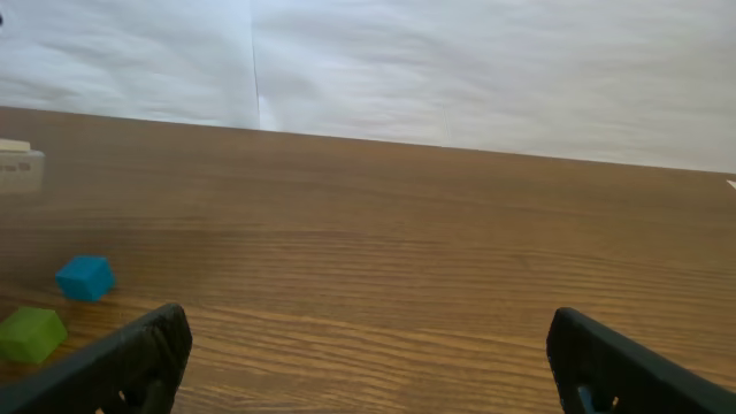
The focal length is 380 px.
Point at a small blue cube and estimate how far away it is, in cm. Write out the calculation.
Position in the image: (85, 277)
Edges: (85, 257), (85, 300)
Apparent span = 300 - 257 = 43 px
Physical span ≈ 3.6 cm
Depth = focal length * physical span / apparent span = 380 * 3.6 / 43 = 31.8 cm
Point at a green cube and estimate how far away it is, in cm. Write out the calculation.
Position in the image: (31, 331)
Edges: (33, 308), (33, 362)
Apparent span = 362 - 308 = 54 px
Physical span ≈ 3.7 cm
Depth = focal length * physical span / apparent span = 380 * 3.7 / 54 = 26.0 cm
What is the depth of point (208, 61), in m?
0.59
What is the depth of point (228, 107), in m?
0.63
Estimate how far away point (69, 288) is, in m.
0.30
